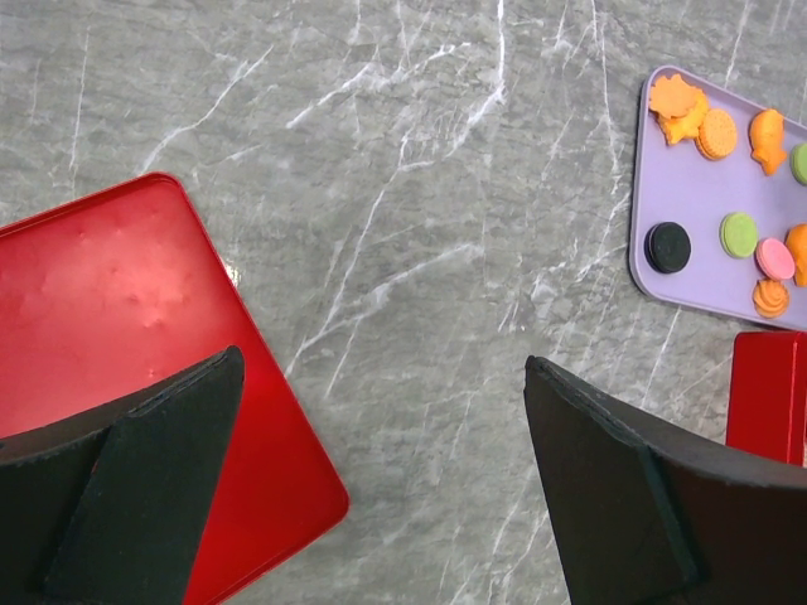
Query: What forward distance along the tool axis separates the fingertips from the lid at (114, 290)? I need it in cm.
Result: The lid at (114, 290): 10.8 centimetres.
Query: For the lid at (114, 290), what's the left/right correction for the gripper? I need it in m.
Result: Around 0.166 metres left.
